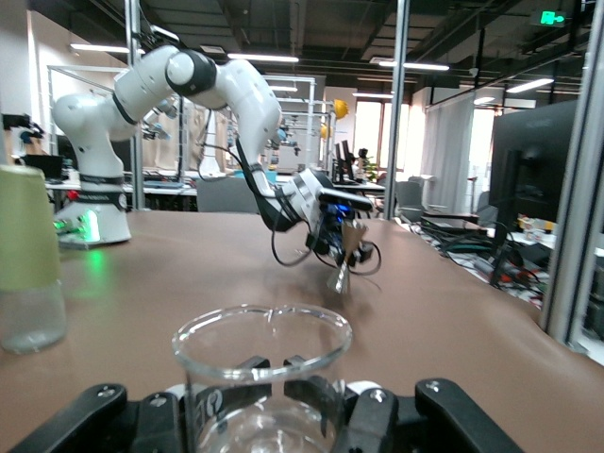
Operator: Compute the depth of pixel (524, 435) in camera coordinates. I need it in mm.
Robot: 366 mm
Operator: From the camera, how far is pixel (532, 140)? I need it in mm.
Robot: 1049 mm
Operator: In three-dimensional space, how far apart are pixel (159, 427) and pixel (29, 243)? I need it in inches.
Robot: 18.3 in
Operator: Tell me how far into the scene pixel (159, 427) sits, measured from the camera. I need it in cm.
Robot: 10.1 cm
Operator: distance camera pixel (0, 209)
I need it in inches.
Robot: 17.1 in
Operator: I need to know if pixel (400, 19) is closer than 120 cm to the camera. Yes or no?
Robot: No
